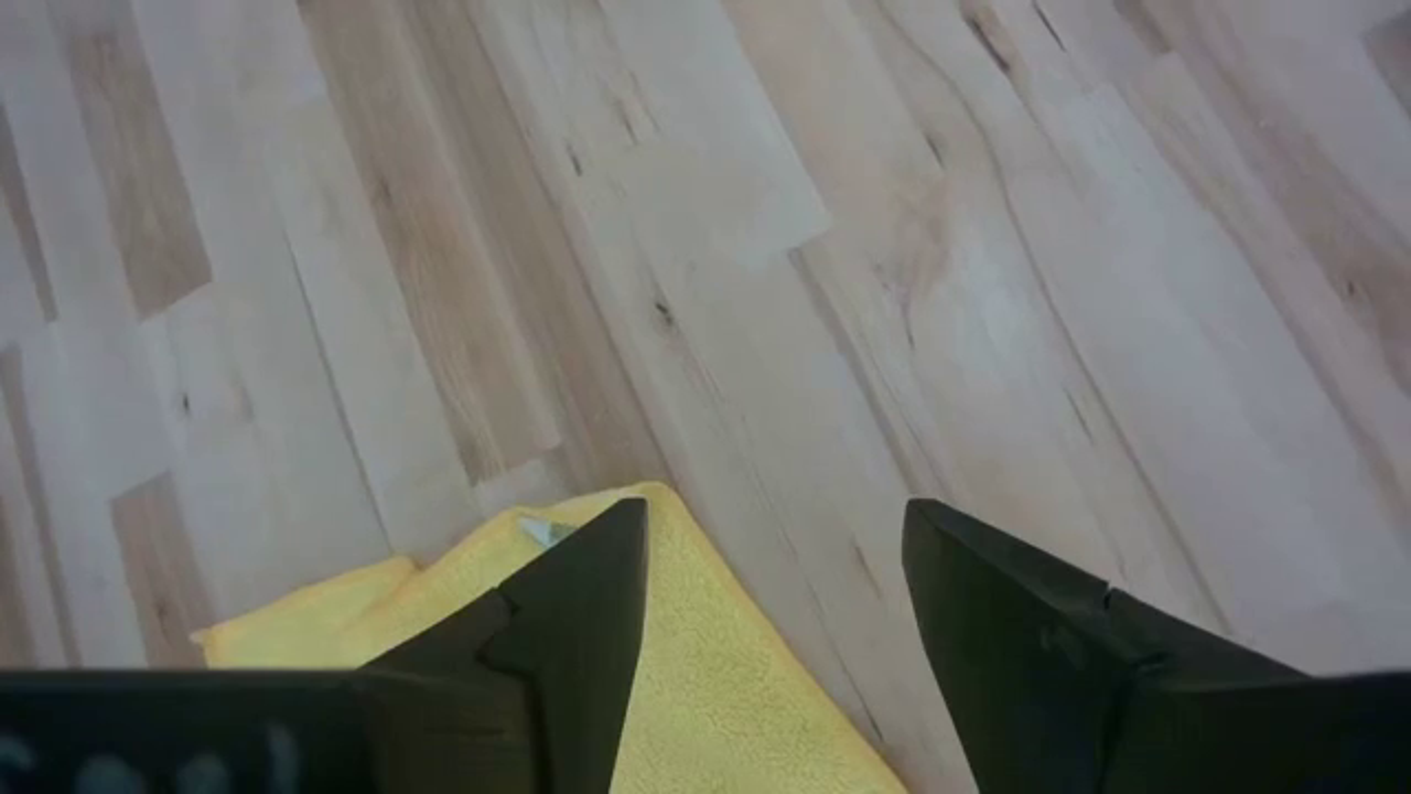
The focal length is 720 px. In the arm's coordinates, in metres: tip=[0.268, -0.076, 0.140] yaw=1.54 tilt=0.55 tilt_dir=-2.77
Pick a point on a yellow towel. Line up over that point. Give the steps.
Yellow towel: at (737, 728)
Where the gripper would land: (836, 511)
Offset right in the picture ≈ -0.036 m
Offset up in the picture ≈ -0.076 m
Picture right, in the arm's axes = (cos(yaw), sin(yaw)) = (cos(1.54), sin(1.54)) = (0.031, 1.000)
Picture up, in the arm's axes = (-sin(yaw), cos(yaw)) = (-1.000, 0.031)
Move = offset right * picture right + offset up * picture up = -0.036 * (0.031, 1.000) + (-0.076) * (-1.000, 0.031) = (0.075, -0.038) m
New position = tip + move = (0.268, -0.076) + (0.075, -0.038) = (0.343, -0.114) m
Distance to move = sqrt(0.075^2 + (-0.038)^2) = 0.084 m
Already lined up (within 0.02 m)? 0.084 >= 0.02, so no
